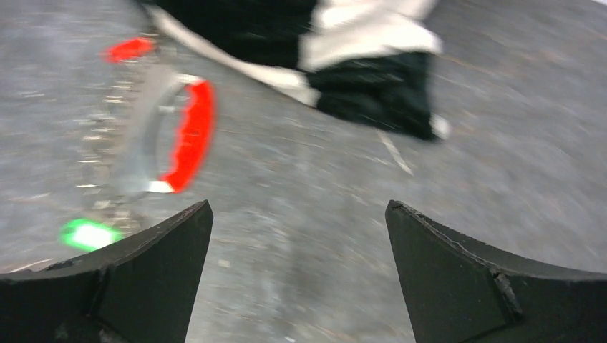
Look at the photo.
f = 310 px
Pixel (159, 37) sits 326 millimetres from the camera.
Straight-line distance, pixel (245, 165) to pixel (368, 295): 155 millimetres.
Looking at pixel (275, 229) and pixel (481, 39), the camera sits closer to pixel (275, 229).
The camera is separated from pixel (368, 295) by 255 millimetres.
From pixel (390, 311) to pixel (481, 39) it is 322 millimetres.
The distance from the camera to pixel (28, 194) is 261 millimetres.
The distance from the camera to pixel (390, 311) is 252 millimetres.
